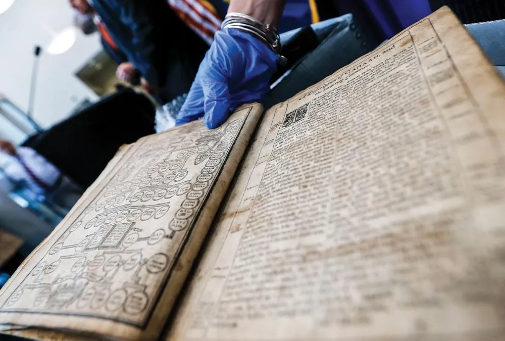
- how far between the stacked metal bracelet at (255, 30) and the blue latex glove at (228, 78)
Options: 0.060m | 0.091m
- 0.060m
